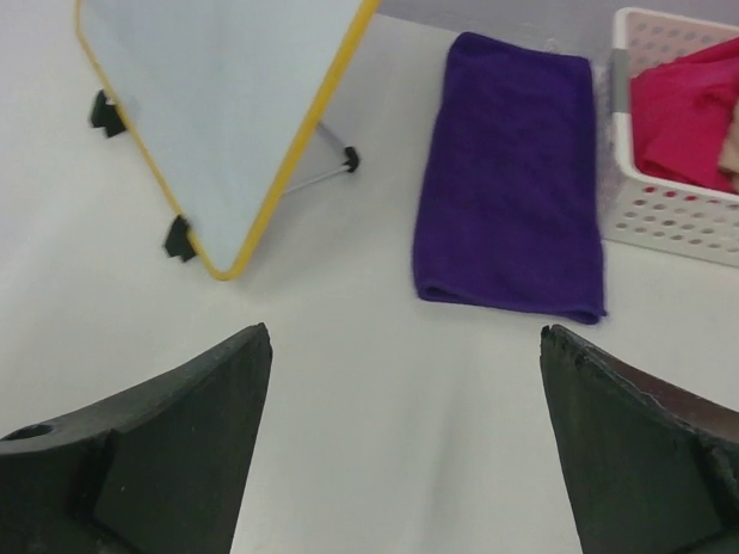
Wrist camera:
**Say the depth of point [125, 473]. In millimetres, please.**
That's 76 mm.

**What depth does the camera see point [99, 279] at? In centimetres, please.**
39.0 cm from the camera.

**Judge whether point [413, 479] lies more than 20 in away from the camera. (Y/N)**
N.

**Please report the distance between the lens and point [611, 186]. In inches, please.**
14.9 in or so.

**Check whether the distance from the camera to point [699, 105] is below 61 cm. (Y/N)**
Y.

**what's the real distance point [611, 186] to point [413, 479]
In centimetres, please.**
Close to 25.7 cm.

